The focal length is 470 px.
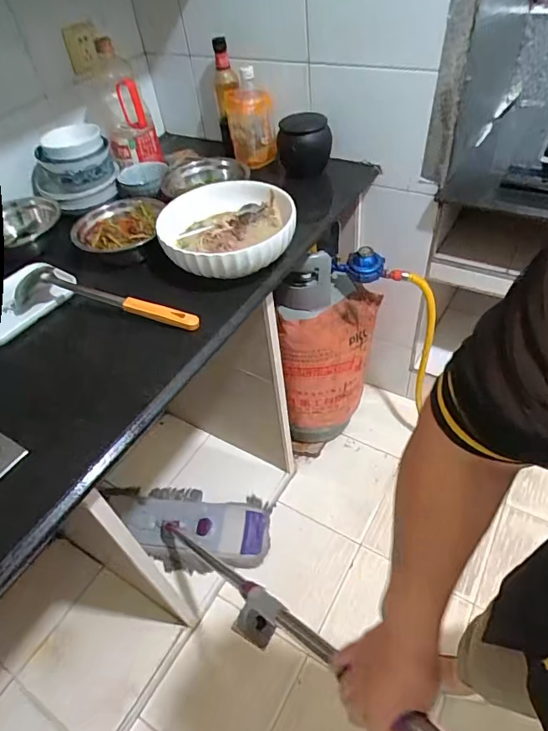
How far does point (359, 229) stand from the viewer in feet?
3.763

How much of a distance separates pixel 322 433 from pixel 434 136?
0.839m

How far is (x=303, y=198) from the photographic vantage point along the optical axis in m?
1.219

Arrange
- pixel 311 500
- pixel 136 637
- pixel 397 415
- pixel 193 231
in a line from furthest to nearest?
pixel 397 415 → pixel 311 500 → pixel 136 637 → pixel 193 231

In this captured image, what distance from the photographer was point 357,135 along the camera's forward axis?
1.319m

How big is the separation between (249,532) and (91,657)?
46.7 centimetres

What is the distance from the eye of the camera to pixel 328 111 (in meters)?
1.170

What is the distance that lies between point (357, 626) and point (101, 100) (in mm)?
1376

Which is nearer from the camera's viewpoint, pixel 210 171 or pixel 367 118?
pixel 210 171

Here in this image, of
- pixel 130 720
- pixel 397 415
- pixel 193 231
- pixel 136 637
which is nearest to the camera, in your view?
pixel 193 231

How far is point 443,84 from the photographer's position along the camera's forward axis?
878 millimetres

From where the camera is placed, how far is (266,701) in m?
1.048

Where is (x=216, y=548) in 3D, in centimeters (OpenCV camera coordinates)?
(-14.9, 47.5, 121.5)

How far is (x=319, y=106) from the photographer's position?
45.33 inches

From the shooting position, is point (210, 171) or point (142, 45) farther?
point (142, 45)

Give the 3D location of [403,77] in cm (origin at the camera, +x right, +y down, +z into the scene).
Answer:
(29.6, -66.0, 107.1)

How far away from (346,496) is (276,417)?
321mm

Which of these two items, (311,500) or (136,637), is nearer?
(136,637)

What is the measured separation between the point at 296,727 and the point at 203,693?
22.3cm

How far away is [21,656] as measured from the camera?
1114mm

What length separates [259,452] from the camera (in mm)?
1420

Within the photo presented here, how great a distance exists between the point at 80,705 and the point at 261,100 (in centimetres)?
142.4

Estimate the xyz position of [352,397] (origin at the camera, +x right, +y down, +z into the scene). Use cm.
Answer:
(21.3, 8.8, 127.0)
